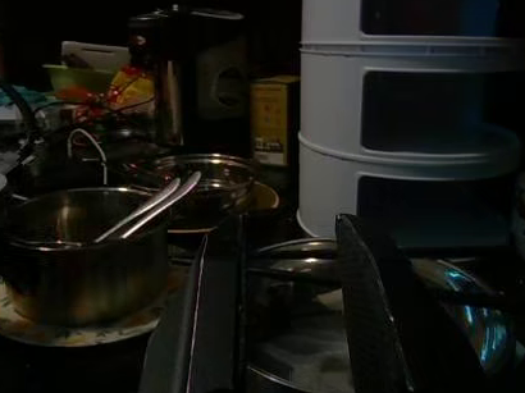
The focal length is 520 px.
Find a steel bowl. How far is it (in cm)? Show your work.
Pixel: (88, 282)
Edges: (7, 260), (166, 253)
Size in the image = √((166 - 7)² + (260 - 253)²) = 159 px
Real size ≈ 12.2 cm
Distance = focal length · real size / size in the image = 520 · 12.2 / 159 = 39.9 cm
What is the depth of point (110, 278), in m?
0.404
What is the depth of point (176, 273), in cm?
47.5
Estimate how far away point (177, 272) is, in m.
0.477
